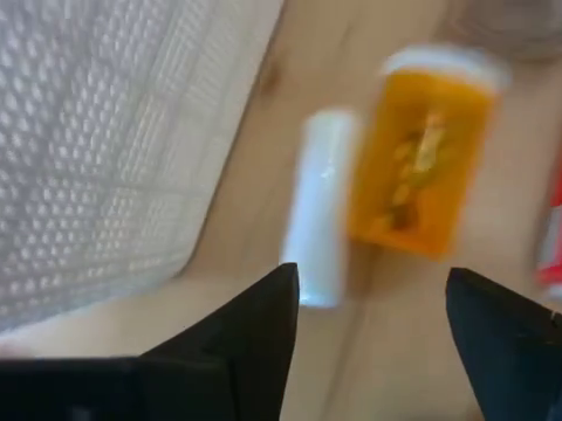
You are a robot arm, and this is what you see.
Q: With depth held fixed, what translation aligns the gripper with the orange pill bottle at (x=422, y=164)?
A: right 0.025 m, up 0.020 m
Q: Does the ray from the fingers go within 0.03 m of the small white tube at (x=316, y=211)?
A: yes
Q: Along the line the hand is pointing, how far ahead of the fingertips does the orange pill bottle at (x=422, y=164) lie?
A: 0.063 m
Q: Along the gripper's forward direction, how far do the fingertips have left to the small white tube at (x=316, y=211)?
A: 0.052 m
